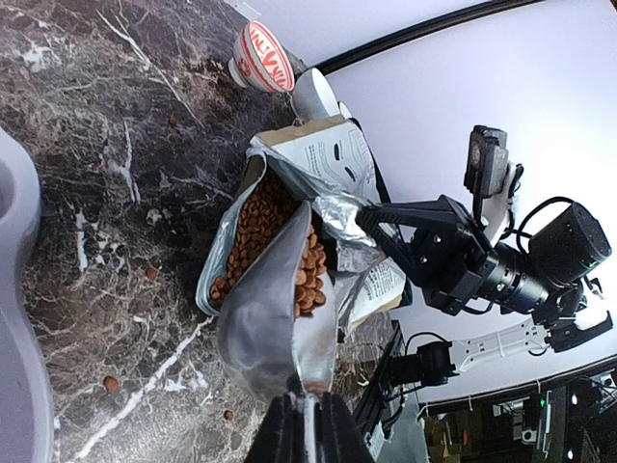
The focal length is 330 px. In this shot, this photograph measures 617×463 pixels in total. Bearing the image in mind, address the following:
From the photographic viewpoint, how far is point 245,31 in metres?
0.365

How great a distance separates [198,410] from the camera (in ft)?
0.728

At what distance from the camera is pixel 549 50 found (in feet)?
1.986

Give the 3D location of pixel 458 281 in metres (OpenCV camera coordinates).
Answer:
(0.121, 0.037, 0.232)

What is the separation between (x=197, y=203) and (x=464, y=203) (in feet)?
2.253

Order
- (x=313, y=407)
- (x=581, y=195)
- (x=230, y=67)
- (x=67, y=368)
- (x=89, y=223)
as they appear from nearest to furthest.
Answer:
(x=313, y=407), (x=67, y=368), (x=89, y=223), (x=230, y=67), (x=581, y=195)

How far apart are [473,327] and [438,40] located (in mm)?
774

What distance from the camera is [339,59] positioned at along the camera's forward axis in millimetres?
830

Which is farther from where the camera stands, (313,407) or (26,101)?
(26,101)

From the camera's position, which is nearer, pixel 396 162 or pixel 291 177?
pixel 291 177

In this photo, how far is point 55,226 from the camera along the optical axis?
16.5 cm

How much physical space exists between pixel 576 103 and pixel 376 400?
85.5 centimetres

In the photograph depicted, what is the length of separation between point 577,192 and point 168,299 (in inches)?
35.37

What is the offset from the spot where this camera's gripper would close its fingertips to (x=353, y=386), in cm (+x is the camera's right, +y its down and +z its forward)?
(8.1, 18.8, 38.8)

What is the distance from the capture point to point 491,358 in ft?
1.657

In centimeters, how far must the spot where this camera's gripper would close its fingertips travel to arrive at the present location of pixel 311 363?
2.5

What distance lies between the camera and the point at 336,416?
75 mm

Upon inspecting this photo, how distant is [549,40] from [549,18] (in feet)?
0.239

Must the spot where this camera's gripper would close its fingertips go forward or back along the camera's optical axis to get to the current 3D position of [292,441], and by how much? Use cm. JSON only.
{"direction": "back", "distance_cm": 2.7}

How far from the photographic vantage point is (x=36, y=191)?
117mm

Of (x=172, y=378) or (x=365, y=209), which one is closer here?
(x=172, y=378)

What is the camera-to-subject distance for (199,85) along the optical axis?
0.341 meters

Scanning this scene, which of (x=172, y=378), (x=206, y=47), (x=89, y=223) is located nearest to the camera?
(x=89, y=223)

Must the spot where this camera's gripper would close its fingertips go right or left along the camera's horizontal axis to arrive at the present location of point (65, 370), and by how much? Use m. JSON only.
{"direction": "left", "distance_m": 0.137}

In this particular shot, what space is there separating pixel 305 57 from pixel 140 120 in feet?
2.202

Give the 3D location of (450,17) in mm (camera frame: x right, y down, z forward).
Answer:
(400, -570, 689)

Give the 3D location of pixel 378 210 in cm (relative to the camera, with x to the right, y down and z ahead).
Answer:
(6.2, -1.7, 25.6)
